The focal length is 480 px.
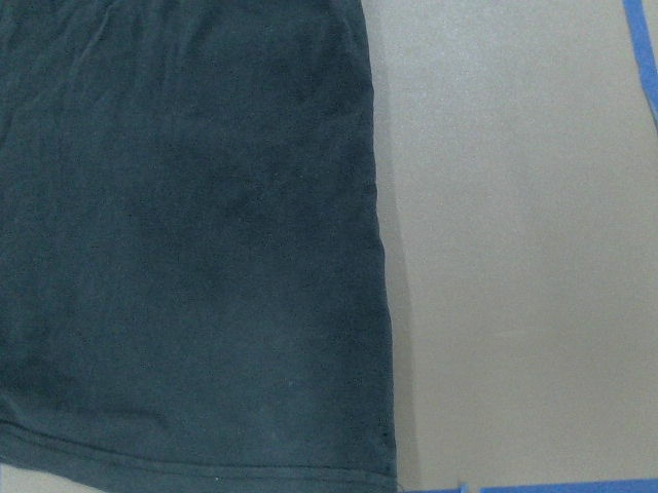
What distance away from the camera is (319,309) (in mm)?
260

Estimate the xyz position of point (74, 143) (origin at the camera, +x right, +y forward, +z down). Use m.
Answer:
(-0.157, 0.292, -0.063)

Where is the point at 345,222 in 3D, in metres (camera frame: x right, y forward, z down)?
(0.009, 0.266, -0.013)

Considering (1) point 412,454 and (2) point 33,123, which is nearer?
(1) point 412,454

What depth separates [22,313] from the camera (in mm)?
281

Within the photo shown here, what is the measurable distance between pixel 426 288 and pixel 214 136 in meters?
0.151

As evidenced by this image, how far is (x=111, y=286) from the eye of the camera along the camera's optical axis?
0.278 meters

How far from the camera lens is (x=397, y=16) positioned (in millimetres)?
288

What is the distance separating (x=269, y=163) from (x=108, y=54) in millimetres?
127

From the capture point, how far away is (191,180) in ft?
0.917

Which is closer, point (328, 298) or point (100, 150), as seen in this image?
point (328, 298)

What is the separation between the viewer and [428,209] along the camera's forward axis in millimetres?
265

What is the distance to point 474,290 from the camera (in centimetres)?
25.4

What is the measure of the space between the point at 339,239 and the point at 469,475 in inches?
5.42

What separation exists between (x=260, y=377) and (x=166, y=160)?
0.138 metres

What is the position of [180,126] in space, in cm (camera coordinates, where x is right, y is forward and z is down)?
(-8.9, 28.3, -7.0)

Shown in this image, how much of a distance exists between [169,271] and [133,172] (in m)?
0.065

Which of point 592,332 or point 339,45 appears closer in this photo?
point 592,332

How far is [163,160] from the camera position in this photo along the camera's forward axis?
0.283 meters

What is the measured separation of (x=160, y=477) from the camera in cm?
25.6

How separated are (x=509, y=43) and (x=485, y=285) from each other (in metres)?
0.141
